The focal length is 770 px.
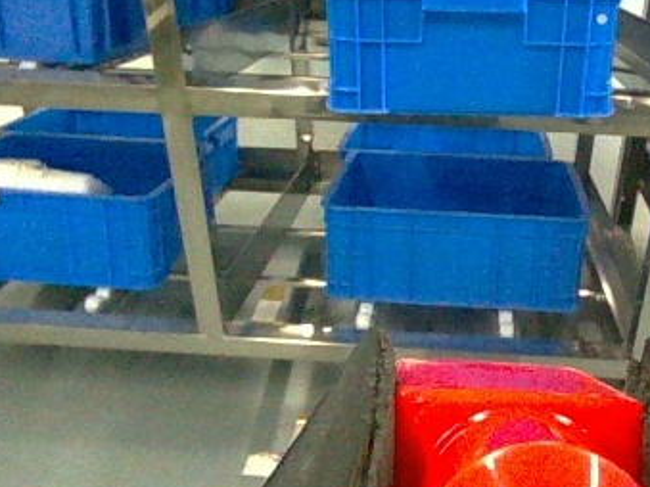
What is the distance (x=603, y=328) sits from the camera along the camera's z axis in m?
1.262

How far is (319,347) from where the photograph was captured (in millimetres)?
1210

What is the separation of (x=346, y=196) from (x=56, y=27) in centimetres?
53.1

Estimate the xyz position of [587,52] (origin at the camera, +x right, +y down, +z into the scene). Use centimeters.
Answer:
(27.9, -20.3, 78.3)

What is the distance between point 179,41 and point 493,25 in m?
0.395

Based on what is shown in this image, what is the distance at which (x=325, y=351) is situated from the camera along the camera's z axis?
1212 mm

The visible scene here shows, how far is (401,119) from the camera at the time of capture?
0.880 metres

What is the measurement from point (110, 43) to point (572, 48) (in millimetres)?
638

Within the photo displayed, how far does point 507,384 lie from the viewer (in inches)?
3.54

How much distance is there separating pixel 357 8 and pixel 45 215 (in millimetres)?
728

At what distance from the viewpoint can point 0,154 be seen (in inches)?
61.48

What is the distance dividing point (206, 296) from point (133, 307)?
0.299 meters

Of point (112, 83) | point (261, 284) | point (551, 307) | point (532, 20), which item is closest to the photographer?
point (532, 20)

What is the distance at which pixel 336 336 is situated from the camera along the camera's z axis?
1.225 meters

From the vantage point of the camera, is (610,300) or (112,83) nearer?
(112,83)

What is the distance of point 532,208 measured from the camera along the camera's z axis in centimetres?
147.1

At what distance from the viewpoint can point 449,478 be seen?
7.8 cm

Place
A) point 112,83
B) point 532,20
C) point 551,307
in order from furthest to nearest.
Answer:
point 551,307
point 112,83
point 532,20

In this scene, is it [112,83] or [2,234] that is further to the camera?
[2,234]

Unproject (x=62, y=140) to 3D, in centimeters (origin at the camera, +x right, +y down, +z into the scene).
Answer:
(-50.4, -20.2, 157.1)

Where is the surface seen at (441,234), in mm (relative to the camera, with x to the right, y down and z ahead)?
(184, -13, 1200)

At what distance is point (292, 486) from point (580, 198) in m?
1.239

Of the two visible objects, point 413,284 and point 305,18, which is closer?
point 413,284
